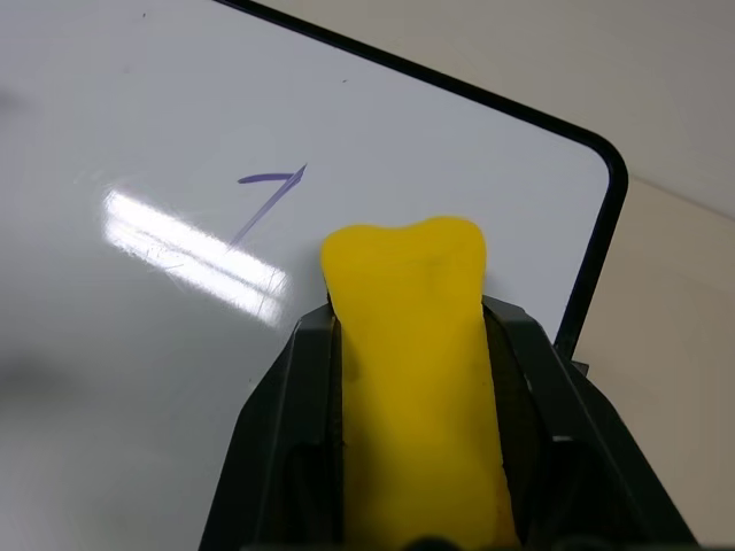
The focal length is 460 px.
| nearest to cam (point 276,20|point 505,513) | Point 505,513. |
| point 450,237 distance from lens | 10.1 centimetres. |
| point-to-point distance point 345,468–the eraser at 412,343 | 2.6 centimetres. |
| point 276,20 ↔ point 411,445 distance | 12.6 centimetres. |
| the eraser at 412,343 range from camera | 9.0 centimetres. |
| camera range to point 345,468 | 8.1 centimetres. |
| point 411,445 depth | 8.1 centimetres. |
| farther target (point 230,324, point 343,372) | Point 230,324. |
